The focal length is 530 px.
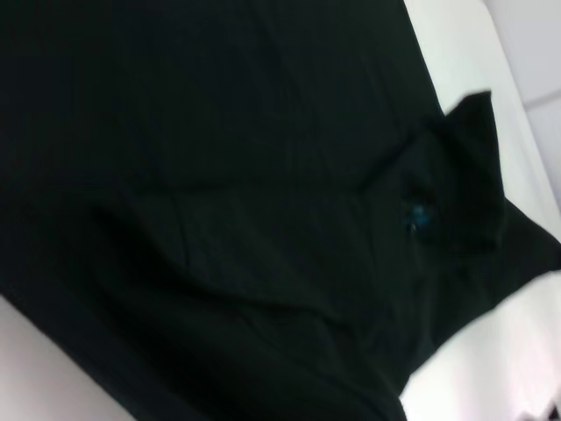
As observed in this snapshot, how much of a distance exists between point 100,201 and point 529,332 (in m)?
0.532

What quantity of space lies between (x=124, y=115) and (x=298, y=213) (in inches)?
4.91

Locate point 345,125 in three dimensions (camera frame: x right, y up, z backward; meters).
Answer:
(0.056, 0.069, -0.420)

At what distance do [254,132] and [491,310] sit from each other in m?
0.324

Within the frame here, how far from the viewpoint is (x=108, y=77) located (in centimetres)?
25.4

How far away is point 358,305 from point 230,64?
0.176 meters

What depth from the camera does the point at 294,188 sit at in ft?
1.113

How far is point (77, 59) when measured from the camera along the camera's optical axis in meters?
0.243

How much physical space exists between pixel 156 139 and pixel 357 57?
0.263 metres

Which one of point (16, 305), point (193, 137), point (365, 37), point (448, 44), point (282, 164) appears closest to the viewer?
point (16, 305)

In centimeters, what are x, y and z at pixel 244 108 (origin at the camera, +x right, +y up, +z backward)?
(-1.9, 6.5, -32.9)

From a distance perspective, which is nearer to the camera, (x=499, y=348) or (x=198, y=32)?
(x=198, y=32)

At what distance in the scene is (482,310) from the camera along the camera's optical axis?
0.504 metres

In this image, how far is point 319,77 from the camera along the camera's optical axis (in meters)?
0.410

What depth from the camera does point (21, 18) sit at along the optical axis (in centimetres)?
22.7

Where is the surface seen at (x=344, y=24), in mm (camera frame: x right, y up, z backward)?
(62, 166, -471)

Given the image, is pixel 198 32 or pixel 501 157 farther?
pixel 501 157

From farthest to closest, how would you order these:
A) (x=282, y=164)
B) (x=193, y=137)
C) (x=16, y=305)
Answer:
(x=282, y=164) → (x=193, y=137) → (x=16, y=305)

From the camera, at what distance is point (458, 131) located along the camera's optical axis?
554mm

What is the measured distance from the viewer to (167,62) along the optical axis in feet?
0.946

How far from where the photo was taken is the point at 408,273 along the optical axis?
1.376 ft

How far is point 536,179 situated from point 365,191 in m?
0.552

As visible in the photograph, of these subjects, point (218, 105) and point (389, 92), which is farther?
point (389, 92)
